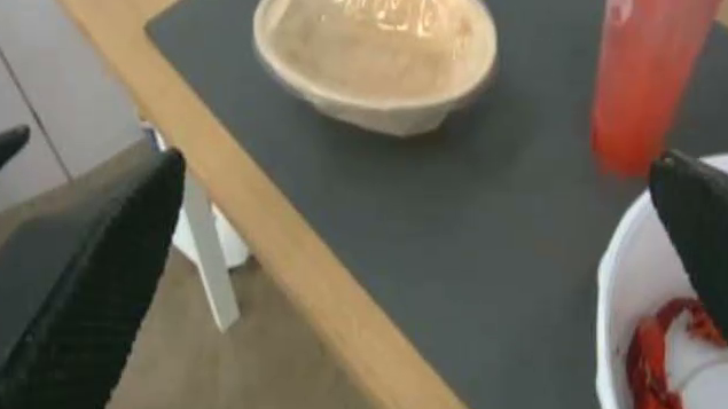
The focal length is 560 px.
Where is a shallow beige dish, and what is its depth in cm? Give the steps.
Pixel: (382, 39)
Edge pixels: (255, 10), (492, 69)
Apparent span = √((492 - 255)² + (69 - 10)²) = 244 px
Physical span ≈ 21.5 cm
Depth = focal length · physical span / apparent span = 560 · 21.5 / 244 = 49.3 cm
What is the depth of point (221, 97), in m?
0.55
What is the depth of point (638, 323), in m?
0.37
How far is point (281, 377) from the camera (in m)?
1.26
